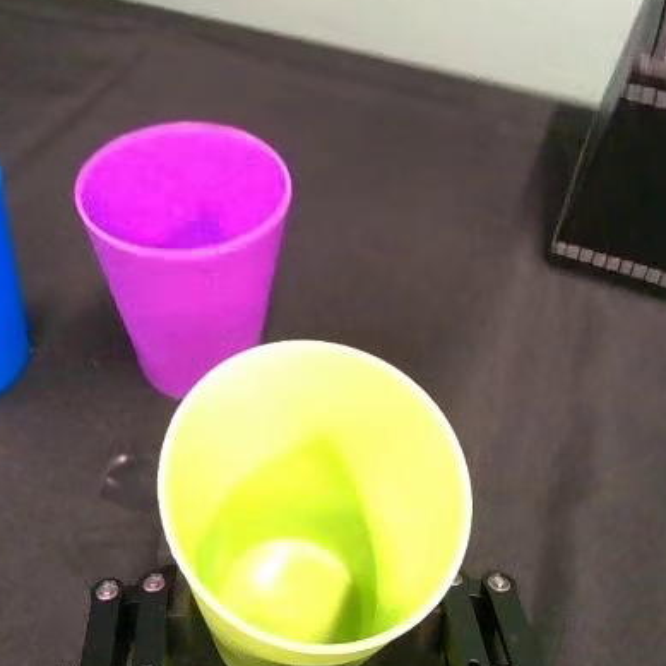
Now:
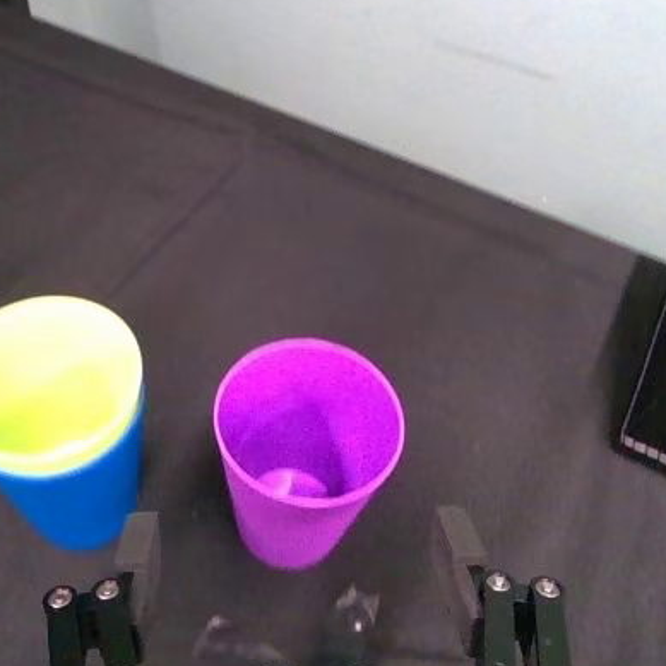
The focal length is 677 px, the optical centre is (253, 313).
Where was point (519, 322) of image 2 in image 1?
[440, 165]
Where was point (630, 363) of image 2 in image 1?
[559, 190]
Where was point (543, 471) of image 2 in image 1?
[475, 290]
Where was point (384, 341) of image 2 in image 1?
[299, 192]
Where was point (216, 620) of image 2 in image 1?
[120, 458]
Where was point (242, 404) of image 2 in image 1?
[121, 205]
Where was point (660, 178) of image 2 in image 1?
[583, 73]
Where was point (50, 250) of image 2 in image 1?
out of view
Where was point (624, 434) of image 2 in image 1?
[555, 241]
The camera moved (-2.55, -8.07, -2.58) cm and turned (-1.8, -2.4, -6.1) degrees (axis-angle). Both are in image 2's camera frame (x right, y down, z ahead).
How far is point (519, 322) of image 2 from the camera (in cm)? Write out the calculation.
Match in image 1: (440, 165)
Lens distortion: small
Without the rotation = (440, 165) rotated by (1.8, 2.4, 6.1) degrees = (488, 163)
Shift in y = 163 - 322 = -159 px
Pixels from centre = 163 - 313 = -150 px
Depth = (focal length * move down - pixels from centre * move ahead) / shift = (677 * (-8.07) - (-150) * (-2.58)) / (-159) = (-5463.39 - 387) / (-159) = -5850.39 / (-159) = 36.8 cm
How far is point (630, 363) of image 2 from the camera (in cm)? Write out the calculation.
Match in image 1: (559, 190)
Lens distortion: small
Without the rotation = (559, 190) rotated by (1.8, 2.4, 6.1) degrees = (609, 201)
Shift in y = 201 - 363 = -162 px
Pixels from centre = 201 - 313 = -112 px
Depth = (focal length * move down - pixels from centre * move ahead) / shift = (677 * (-8.07) - (-112) * (-2.58)) / (-162) = (-5463.39 - 288.96) / (-162) = -5752.35 / (-162) = 35.5 cm
